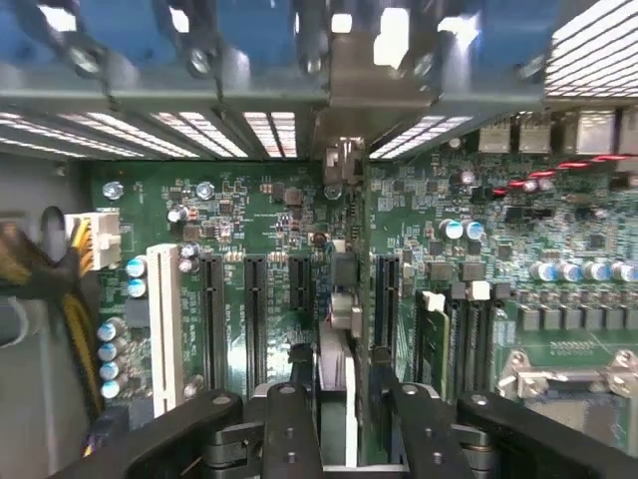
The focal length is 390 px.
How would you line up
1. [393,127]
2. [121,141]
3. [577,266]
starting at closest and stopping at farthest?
[393,127] < [121,141] < [577,266]

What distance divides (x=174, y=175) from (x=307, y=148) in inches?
2.89

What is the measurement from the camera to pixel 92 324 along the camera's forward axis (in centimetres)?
17.6

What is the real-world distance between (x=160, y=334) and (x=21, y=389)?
0.052 meters

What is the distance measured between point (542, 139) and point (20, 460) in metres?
0.244

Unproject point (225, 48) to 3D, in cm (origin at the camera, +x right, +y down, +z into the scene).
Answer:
(-1.7, -3.5, 7.0)

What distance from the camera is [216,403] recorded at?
98 mm

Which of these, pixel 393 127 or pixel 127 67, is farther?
pixel 393 127

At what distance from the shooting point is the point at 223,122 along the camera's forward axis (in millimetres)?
94

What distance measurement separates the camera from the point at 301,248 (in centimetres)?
18.5

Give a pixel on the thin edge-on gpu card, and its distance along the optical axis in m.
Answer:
[335,345], 0.135 m

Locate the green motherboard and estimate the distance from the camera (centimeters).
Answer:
[268,249], 18.4 centimeters

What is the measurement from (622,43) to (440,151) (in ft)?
0.284

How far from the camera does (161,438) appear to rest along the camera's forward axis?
3.22 inches

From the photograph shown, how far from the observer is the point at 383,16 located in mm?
69

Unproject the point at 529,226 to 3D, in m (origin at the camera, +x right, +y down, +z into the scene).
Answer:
(0.102, -0.009, 0.188)

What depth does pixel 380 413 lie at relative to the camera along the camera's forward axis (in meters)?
0.108

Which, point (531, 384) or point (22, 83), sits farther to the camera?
point (531, 384)

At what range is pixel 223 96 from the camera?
0.074 meters
